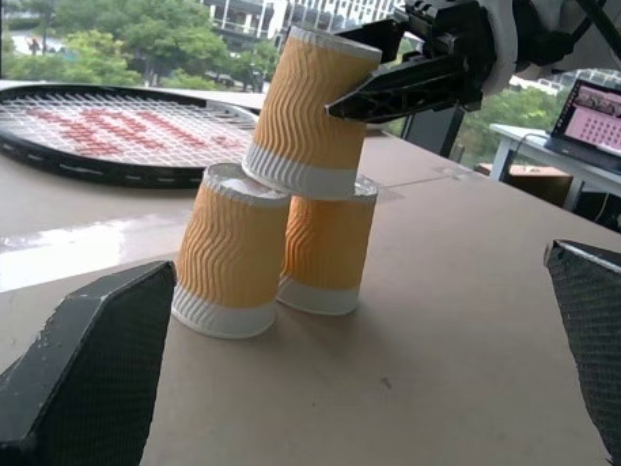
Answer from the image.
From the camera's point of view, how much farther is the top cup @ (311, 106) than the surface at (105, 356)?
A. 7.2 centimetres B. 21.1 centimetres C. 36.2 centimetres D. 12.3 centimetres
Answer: B
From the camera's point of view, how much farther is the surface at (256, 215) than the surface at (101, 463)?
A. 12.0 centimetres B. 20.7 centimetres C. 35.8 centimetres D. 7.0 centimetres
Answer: B
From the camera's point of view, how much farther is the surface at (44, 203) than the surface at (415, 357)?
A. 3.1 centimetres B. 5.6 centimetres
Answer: B
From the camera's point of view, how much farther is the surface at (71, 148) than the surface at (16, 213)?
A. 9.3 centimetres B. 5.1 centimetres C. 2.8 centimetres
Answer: A
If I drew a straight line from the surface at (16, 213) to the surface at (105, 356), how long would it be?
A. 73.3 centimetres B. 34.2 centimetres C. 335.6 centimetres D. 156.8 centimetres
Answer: B
